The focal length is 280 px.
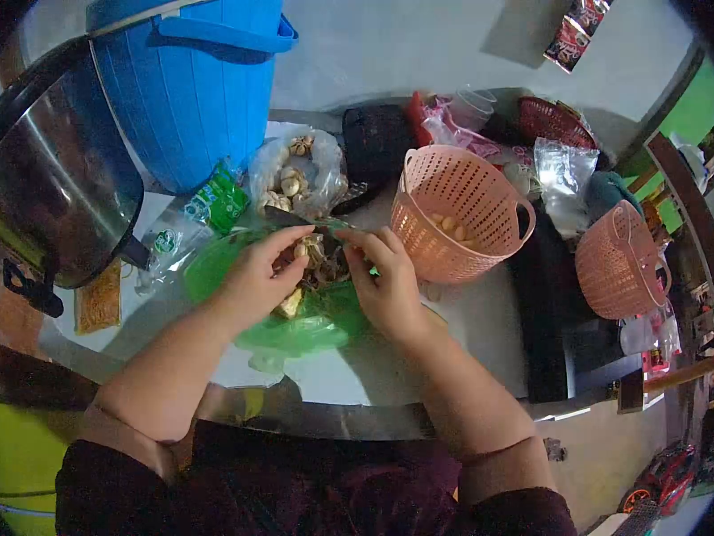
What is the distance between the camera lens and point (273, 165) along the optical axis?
38.5cm

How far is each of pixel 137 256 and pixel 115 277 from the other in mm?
49

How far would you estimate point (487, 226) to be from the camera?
403mm

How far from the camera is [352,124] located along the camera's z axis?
468 mm

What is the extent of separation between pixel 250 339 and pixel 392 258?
0.617ft

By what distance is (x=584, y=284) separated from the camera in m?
0.322

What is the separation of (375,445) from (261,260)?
0.248m

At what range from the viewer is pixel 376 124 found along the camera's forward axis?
1.522 feet

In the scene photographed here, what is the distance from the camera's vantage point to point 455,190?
1.390 ft

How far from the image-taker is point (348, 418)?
0.295 meters

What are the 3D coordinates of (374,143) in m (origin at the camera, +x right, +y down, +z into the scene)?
(0.032, -0.223, 0.457)

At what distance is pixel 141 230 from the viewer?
0.334 m

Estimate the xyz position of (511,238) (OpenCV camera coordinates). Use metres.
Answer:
(0.218, -0.044, 0.344)

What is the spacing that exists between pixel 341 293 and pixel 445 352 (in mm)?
148

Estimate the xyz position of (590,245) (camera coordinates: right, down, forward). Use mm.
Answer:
(359, -40, 306)

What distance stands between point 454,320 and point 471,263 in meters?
0.120

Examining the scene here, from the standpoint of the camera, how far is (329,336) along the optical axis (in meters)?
0.309
